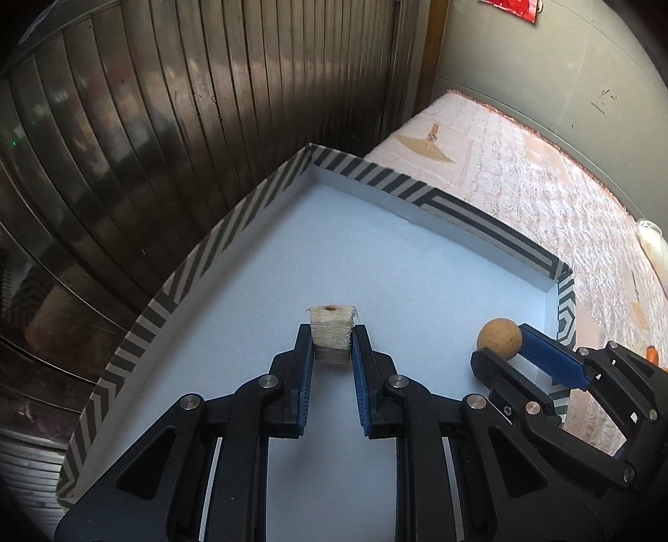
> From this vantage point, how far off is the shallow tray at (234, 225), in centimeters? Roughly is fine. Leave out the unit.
14
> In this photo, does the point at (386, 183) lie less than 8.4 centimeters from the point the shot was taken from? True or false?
false
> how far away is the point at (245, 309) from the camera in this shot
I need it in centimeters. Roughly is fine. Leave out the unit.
15
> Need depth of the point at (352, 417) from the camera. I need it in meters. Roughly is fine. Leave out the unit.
0.12
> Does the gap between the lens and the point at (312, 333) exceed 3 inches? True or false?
true
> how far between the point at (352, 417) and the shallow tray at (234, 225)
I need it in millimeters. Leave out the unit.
126
